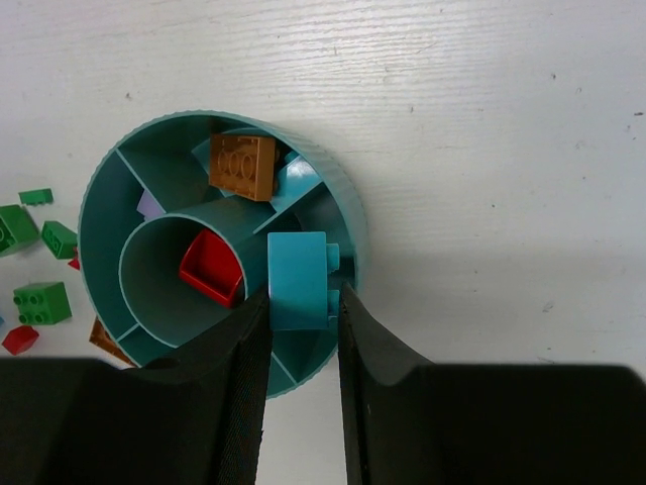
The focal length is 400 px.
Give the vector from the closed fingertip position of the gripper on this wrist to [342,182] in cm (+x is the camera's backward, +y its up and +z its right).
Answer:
(-5.4, 5.0, 1.6)

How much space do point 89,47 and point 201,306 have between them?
0.703ft

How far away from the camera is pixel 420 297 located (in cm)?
27.4

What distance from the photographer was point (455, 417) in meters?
0.03

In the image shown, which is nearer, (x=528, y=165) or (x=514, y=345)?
(x=528, y=165)

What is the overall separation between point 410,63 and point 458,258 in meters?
0.13

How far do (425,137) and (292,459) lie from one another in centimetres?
27.3

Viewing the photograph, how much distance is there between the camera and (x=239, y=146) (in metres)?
0.22

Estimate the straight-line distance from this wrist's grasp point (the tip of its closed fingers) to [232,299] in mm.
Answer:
70

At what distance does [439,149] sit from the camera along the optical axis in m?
0.25

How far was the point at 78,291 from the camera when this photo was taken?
1.090ft

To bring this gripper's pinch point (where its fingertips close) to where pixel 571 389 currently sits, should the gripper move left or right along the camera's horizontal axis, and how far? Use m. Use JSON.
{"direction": "right", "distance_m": 0.027}

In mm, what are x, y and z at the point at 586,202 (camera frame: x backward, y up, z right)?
(-239, 28, 161)

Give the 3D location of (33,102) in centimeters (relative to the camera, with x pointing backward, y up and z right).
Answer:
(-29.9, 11.1, -22.1)

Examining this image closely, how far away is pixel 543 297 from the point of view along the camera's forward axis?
0.26 m

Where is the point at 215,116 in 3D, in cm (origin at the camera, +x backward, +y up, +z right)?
(-17.7, 5.9, -4.8)

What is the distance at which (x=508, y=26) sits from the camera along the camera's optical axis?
0.23 meters

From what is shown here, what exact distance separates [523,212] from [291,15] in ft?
0.63

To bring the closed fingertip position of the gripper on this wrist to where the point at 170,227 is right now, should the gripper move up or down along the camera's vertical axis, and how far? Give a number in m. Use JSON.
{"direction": "up", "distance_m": 0.026}

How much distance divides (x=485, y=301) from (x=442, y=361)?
2.08 inches

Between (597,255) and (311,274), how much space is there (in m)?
0.21

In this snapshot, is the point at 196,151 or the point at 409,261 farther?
the point at 409,261

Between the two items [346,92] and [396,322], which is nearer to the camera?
[346,92]

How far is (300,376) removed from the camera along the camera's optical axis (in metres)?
0.20

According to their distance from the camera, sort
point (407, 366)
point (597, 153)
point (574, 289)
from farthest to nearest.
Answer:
1. point (574, 289)
2. point (597, 153)
3. point (407, 366)

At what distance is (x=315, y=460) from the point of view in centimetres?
32.3

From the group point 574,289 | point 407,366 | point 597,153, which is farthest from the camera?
point 574,289
